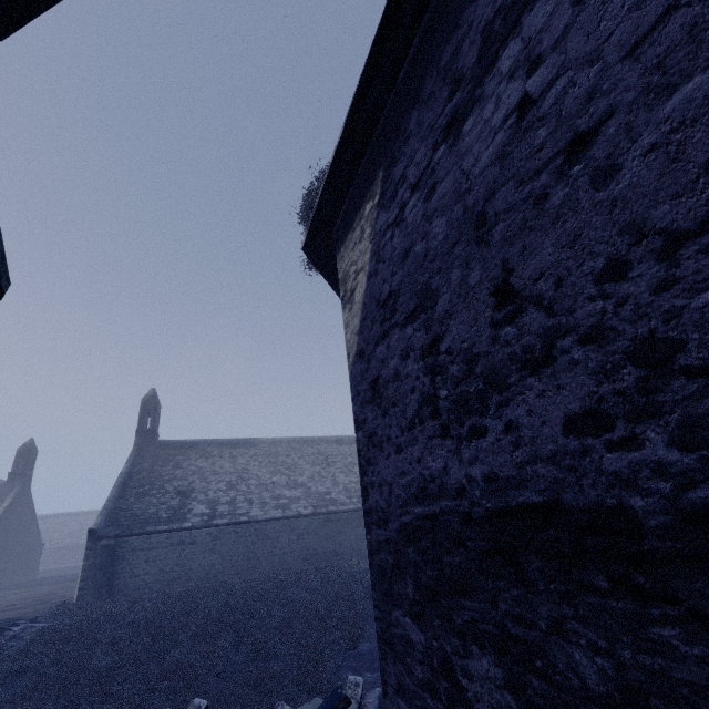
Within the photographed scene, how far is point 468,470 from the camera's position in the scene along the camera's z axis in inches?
112

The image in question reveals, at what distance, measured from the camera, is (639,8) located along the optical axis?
6.07ft

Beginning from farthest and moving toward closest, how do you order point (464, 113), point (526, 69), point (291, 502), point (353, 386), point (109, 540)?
point (291, 502)
point (109, 540)
point (353, 386)
point (464, 113)
point (526, 69)

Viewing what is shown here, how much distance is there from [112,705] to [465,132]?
361 inches

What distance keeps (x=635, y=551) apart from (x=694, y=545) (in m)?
0.26

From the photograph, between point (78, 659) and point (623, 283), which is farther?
point (78, 659)

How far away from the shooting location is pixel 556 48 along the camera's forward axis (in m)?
2.29

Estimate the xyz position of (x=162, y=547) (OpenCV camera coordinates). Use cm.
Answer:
(-1028, 1034, 1895)

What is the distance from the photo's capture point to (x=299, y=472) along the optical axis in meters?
25.8

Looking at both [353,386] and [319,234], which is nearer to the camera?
[353,386]

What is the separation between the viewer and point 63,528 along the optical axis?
67312 millimetres

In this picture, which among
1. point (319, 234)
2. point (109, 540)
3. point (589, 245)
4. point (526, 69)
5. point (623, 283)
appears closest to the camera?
point (623, 283)

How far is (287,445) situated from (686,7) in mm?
29856

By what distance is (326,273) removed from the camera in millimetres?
7316

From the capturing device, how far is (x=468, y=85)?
10.2 feet

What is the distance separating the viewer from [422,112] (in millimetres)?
3830

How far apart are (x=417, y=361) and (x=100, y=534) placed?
2189 cm

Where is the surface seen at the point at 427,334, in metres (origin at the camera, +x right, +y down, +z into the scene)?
(0.72, -0.20, 3.50)

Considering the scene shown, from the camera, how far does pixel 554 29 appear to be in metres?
2.31

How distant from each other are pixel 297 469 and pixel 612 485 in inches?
1029

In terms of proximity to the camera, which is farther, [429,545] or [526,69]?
[429,545]

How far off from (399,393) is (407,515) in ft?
4.12

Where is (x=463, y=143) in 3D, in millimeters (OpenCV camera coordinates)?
(964, -1865, 3133)
